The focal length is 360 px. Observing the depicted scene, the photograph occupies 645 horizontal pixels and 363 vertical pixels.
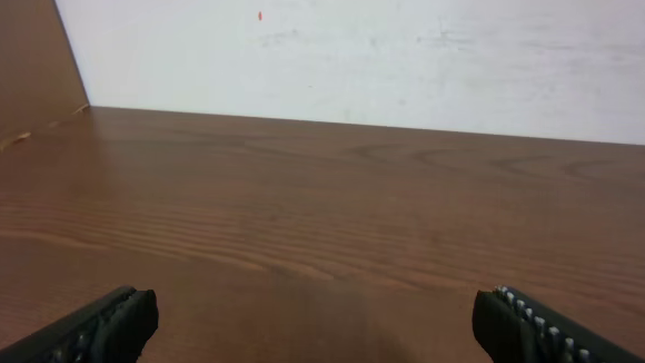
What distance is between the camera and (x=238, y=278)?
0.321 m

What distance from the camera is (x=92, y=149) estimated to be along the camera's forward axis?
526 mm

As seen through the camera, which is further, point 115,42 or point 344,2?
point 115,42

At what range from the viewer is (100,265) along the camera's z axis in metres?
0.330

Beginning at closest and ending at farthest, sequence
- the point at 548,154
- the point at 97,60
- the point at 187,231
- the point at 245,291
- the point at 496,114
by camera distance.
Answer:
the point at 245,291 → the point at 187,231 → the point at 548,154 → the point at 496,114 → the point at 97,60

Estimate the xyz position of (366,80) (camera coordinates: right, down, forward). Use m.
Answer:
(0.070, -0.160, 0.576)

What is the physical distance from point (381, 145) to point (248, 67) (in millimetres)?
255

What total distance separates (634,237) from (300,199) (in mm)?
356

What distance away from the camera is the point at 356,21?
0.533 metres

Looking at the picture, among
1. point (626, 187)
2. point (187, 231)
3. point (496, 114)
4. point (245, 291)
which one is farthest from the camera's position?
point (496, 114)

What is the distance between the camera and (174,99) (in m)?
0.643

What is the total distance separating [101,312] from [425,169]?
0.453 m

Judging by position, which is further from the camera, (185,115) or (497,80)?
(185,115)

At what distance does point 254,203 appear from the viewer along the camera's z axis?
41.8 cm

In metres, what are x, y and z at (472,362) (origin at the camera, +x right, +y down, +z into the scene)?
(0.107, 0.129, 0.258)

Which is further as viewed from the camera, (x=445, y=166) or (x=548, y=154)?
(x=548, y=154)

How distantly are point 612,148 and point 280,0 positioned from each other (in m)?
0.552

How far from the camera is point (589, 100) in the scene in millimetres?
542

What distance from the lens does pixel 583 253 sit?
356 mm

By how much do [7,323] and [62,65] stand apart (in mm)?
493

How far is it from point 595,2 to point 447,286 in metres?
0.446

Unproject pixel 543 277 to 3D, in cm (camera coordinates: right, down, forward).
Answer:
(20.0, 8.7, 32.8)

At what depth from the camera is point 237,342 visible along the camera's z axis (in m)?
0.268
